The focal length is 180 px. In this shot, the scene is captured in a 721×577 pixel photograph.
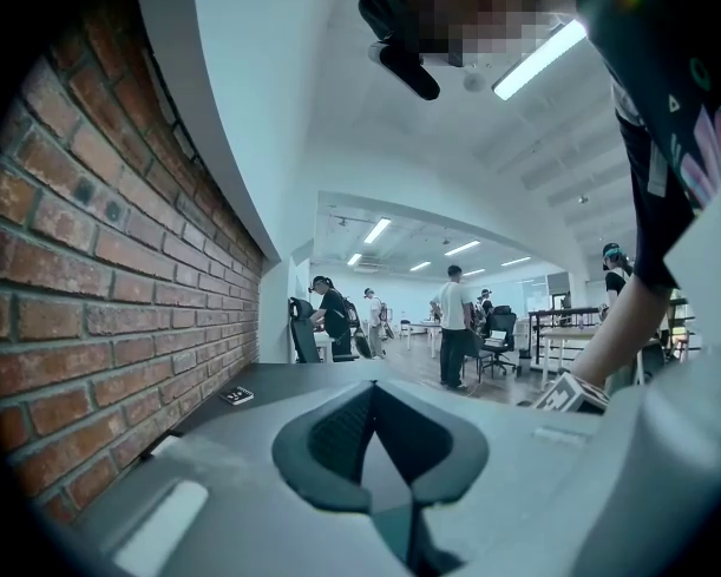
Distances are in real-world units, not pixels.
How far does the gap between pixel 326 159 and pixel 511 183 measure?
3243 millimetres

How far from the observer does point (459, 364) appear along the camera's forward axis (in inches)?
79.75

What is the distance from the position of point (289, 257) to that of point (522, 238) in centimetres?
328.4

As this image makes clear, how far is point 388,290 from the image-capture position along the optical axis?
4505mm

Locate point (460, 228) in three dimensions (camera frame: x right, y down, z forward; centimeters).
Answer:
(125.5, -76.0, 199.2)

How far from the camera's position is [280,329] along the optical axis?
1.123 metres

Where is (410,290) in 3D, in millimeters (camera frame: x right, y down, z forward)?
(1305, 64, 4583)

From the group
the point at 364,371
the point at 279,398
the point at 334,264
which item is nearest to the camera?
the point at 279,398

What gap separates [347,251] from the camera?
15.008 ft

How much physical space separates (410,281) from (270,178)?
169.75 inches

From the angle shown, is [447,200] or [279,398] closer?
[279,398]

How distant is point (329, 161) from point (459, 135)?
186.1cm

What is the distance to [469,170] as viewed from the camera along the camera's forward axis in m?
2.024

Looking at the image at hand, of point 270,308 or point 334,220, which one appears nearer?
point 270,308

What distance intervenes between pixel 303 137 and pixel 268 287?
141.1cm

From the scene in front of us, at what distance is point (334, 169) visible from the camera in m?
1.500

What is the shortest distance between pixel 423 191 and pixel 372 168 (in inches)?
23.61

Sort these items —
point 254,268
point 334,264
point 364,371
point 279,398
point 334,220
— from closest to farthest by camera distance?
point 279,398
point 364,371
point 254,268
point 334,220
point 334,264

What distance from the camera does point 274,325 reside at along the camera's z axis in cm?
111.7

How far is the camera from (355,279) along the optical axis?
14.500ft

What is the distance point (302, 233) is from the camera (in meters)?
1.255

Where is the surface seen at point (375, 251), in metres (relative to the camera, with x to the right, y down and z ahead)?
(0.397, -0.954, 4.566)

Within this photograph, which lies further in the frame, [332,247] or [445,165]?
[332,247]
